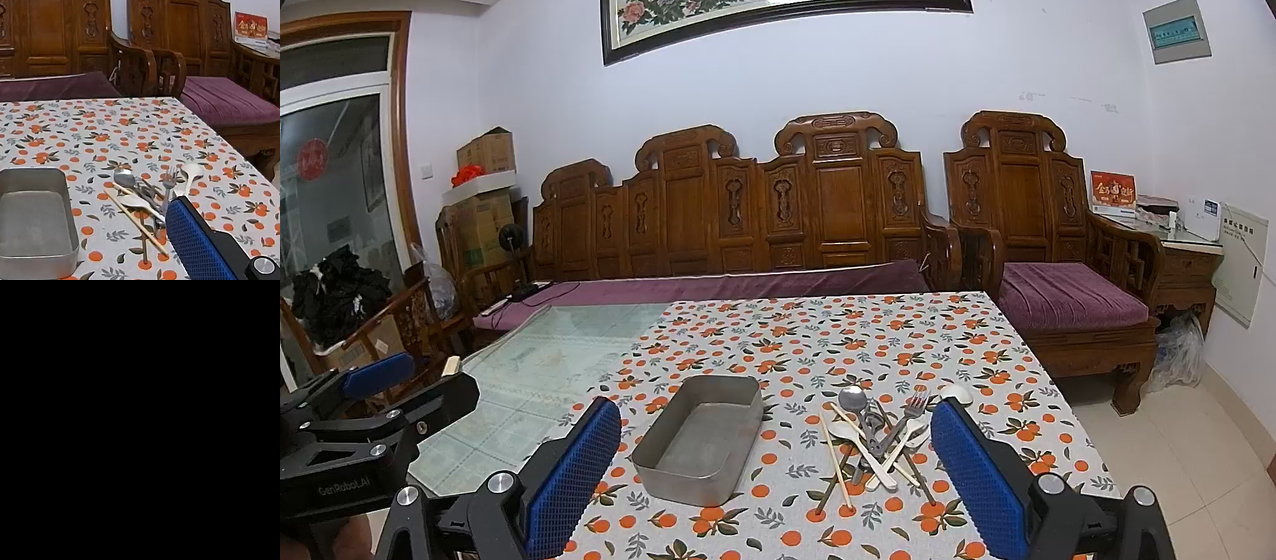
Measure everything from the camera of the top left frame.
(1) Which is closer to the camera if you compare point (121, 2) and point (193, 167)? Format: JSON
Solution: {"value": "point (193, 167)"}
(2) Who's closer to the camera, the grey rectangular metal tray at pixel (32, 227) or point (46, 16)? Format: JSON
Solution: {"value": "grey rectangular metal tray at pixel (32, 227)"}
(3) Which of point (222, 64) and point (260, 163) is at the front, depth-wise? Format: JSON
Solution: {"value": "point (260, 163)"}
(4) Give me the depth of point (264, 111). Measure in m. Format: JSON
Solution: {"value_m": 1.39}
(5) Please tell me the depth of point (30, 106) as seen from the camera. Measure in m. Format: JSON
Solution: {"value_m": 0.90}
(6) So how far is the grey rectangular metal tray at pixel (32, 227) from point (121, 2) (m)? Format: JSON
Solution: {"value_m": 1.47}
